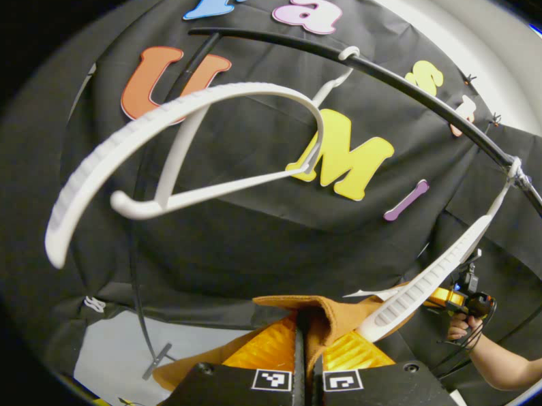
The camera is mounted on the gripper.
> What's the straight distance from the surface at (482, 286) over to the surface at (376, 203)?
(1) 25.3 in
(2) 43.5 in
1
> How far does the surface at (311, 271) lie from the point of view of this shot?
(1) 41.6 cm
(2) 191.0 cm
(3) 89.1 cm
3
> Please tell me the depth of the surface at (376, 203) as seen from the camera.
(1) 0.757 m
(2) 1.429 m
1
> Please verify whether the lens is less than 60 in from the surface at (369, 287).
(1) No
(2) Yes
2
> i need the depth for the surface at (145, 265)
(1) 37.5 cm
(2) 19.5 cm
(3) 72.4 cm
3
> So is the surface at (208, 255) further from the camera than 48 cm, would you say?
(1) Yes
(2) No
1
